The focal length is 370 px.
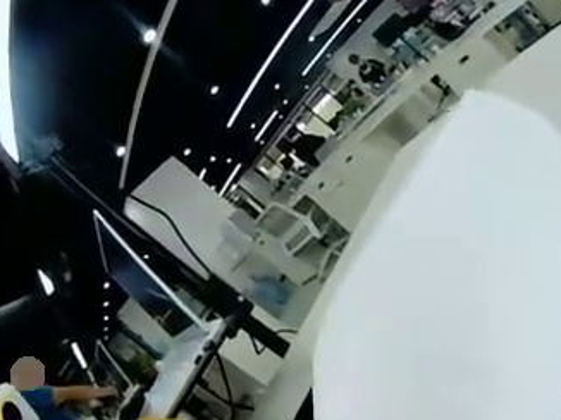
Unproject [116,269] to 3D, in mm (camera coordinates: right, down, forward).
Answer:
(-307, 98, 624)

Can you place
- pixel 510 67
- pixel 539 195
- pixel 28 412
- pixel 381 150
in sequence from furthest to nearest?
pixel 381 150, pixel 510 67, pixel 539 195, pixel 28 412

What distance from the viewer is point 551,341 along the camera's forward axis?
0.16 metres

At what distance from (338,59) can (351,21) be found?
33.14 inches

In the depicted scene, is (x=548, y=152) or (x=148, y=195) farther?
(x=148, y=195)

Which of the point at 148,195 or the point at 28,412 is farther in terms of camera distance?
the point at 148,195

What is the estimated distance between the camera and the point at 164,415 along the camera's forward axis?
16.19 inches

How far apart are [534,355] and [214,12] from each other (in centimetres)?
443.7

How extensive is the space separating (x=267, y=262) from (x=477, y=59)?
116.99 inches

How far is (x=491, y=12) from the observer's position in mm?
2123

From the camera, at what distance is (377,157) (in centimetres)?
259.4

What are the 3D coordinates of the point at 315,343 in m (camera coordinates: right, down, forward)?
(0.051, 0.193, 0.503)

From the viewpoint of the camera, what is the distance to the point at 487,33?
1.78 m

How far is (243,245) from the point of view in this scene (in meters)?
4.05

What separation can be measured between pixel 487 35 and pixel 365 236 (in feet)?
6.25

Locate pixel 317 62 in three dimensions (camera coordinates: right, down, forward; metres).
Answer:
(0.570, -2.517, 5.808)

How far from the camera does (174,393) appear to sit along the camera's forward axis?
443 millimetres

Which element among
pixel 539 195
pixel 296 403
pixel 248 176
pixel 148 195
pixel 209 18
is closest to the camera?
pixel 539 195

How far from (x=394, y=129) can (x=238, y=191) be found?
3.21 meters

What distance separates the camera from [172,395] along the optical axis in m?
0.45

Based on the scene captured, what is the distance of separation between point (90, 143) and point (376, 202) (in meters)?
3.73

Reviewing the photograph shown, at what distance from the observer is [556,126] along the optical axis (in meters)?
0.35

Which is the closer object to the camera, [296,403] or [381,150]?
[296,403]
